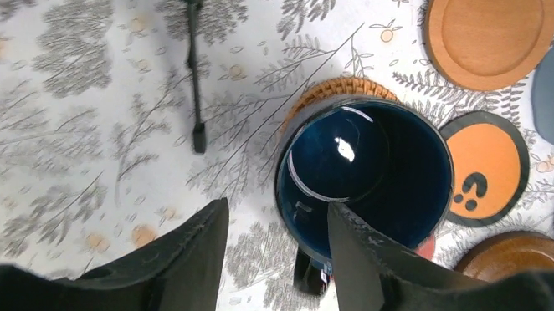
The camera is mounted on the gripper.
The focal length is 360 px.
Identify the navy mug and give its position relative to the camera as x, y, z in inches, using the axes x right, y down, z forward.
(2.3, -0.2, 9.9)
